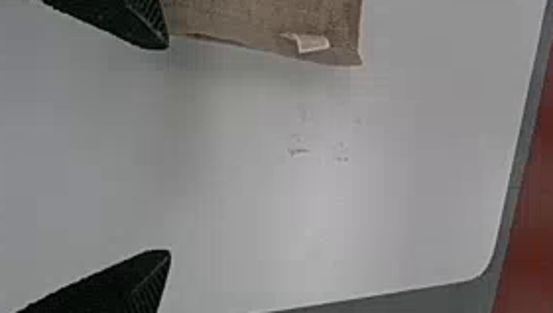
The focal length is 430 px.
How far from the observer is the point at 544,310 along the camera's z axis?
237.9cm

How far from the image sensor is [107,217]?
0.294 metres

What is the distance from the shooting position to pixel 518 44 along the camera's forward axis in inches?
18.32

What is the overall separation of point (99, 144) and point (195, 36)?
92 mm

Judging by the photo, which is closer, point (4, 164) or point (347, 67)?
point (4, 164)

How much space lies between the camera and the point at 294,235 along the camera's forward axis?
0.367 m

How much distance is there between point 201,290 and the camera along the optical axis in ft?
1.102

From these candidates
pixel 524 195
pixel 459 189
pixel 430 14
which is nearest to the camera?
pixel 430 14

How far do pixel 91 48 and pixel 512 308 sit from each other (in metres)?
2.540

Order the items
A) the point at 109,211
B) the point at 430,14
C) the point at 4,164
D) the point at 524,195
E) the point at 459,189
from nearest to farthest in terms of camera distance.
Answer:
the point at 4,164 → the point at 109,211 → the point at 430,14 → the point at 459,189 → the point at 524,195

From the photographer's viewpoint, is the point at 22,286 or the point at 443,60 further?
the point at 443,60

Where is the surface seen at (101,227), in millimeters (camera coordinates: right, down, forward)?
(-111, 45, 293)

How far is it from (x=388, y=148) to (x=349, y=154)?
1.87 inches

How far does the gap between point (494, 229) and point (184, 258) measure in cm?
39.2

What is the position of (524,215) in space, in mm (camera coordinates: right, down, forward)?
(1293, 311, 2079)

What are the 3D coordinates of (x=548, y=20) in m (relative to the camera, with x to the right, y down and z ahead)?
(1.291, -0.649, 1.859)

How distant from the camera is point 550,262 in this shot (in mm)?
2314

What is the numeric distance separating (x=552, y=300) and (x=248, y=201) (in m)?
2.807

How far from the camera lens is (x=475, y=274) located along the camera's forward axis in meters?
0.510

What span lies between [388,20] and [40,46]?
0.263 meters

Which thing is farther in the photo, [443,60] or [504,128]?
[504,128]

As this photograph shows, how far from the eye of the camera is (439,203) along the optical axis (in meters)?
0.450

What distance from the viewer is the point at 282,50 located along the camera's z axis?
30.6cm
